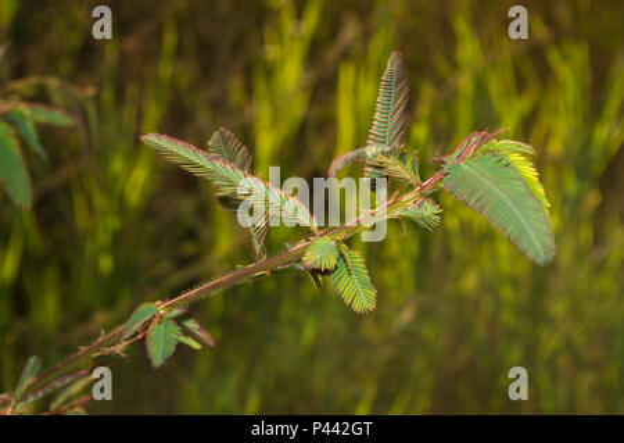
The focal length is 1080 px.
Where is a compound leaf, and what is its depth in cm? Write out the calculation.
Pixel: (354, 281)
Endpoints: (341, 245), (365, 311)
Apparent size = sqrt((365 - 341)^2 + (311 - 245)^2) = 70 px
True size ≈ 1.9 cm
Depth = focal length * true size / apparent size = 1080 * 1.9 / 70 = 29.3 cm
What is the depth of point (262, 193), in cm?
29.0
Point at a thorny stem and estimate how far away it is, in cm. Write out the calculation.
Pixel: (261, 267)
Endpoints: (32, 383), (481, 142)
Apparent size = sqrt((481 - 32)^2 + (383 - 142)^2) = 510 px
True size ≈ 14.0 cm
Depth = focal length * true size / apparent size = 1080 * 14.0 / 510 = 29.6 cm
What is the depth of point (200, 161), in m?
0.289
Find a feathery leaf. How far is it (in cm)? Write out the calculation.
Pixel: (504, 202)
Endpoints: (455, 163), (553, 252)
Apparent size = sqrt((553 - 455)^2 + (252 - 163)^2) = 132 px
True size ≈ 3.2 cm
Depth = focal length * true size / apparent size = 1080 * 3.2 / 132 = 26.2 cm
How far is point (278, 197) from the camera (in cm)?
29.1
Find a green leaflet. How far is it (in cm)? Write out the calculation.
Pixel: (230, 179)
Endpoints: (144, 135), (315, 221)
Apparent size = sqrt((315 - 144)^2 + (221 - 135)^2) = 191 px
True size ≈ 5.2 cm
Depth = focal length * true size / apparent size = 1080 * 5.2 / 191 = 29.4 cm
